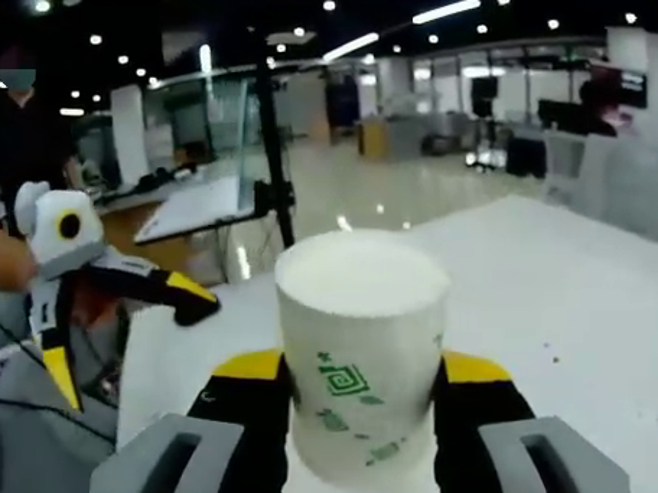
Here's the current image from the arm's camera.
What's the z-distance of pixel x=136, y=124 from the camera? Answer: Depth: 521.7 centimeters.
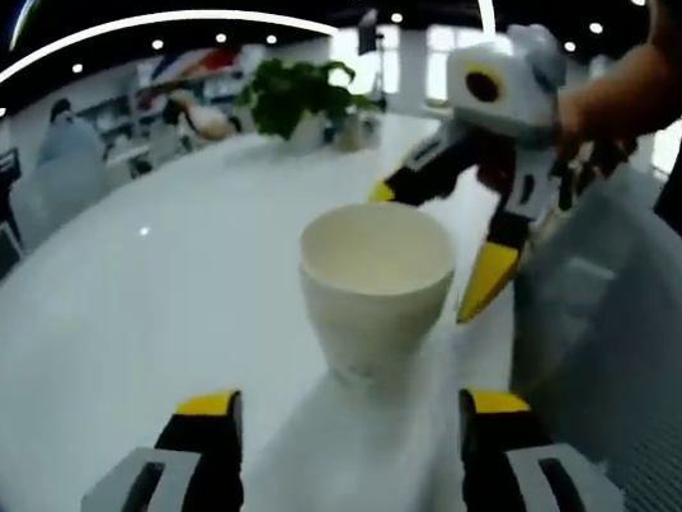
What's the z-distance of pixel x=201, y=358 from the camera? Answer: Depth: 19.6 centimeters.
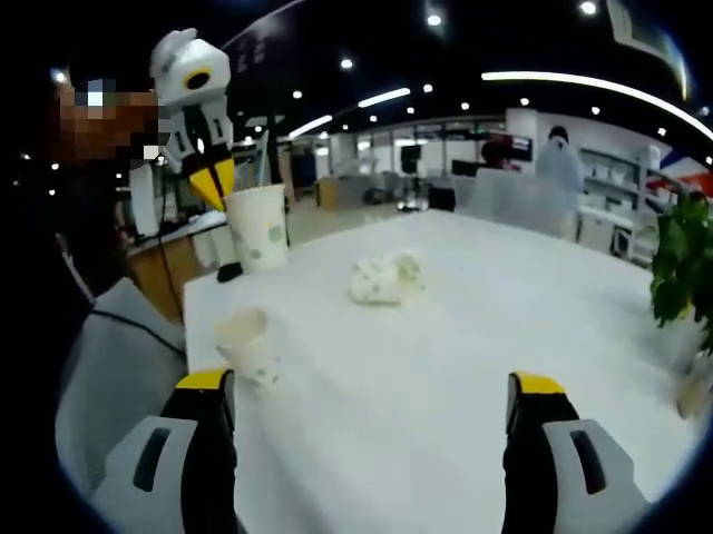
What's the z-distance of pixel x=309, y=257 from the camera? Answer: Depth: 67.2 centimeters.
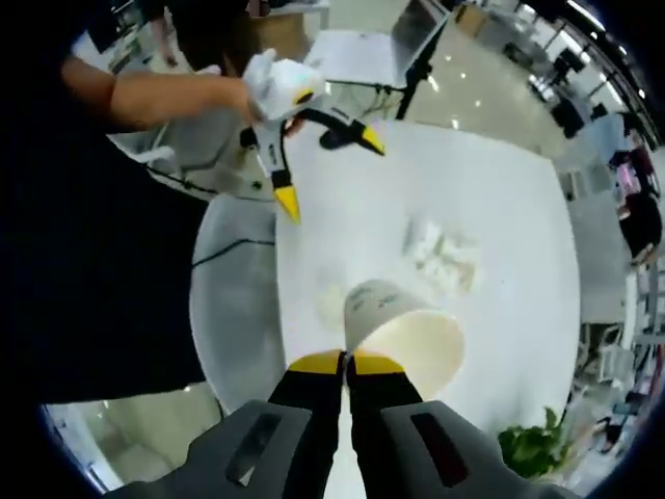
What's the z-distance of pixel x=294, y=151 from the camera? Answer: Depth: 52.3 centimeters.
